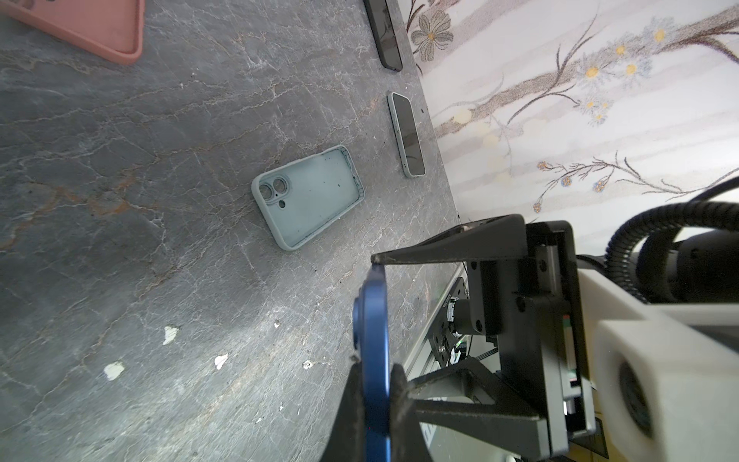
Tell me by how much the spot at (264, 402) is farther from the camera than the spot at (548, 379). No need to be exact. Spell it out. Nine centimetres
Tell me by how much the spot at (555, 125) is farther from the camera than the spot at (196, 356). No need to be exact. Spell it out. Forty-one centimetres
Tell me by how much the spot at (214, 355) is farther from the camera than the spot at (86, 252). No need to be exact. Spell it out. Four centimetres
